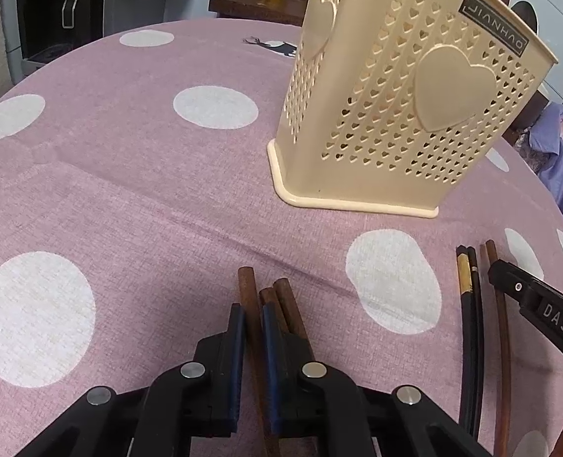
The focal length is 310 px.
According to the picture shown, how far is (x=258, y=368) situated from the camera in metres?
0.11

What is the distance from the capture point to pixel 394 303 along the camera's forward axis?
0.515 feet

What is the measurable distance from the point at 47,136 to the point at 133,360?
0.565 feet

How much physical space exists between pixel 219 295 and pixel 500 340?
7.48 inches

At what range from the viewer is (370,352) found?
13.6 centimetres

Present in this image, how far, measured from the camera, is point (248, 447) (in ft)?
0.32

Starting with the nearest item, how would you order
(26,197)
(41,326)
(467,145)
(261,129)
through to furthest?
(41,326) < (26,197) < (467,145) < (261,129)

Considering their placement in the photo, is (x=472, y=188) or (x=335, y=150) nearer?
(x=335, y=150)

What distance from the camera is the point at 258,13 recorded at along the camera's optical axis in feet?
1.80

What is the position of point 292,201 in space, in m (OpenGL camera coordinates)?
(0.007, 0.016, -0.178)

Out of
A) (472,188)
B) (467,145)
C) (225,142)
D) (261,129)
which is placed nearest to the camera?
(467,145)

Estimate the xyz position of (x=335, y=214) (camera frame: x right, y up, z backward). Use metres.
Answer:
(0.033, 0.009, -0.186)

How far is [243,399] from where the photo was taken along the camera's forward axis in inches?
4.27

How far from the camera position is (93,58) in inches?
9.68

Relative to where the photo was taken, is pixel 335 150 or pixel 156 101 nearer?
pixel 335 150

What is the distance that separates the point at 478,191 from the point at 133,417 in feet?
1.09

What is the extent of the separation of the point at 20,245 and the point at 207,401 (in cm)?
13.2

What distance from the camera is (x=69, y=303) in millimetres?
109

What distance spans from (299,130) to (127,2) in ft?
2.19

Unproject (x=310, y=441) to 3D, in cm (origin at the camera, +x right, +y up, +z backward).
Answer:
(1.4, -8.8, -10.3)

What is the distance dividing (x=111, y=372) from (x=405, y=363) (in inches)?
5.44

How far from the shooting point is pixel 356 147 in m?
0.16

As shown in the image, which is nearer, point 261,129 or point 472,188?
point 261,129
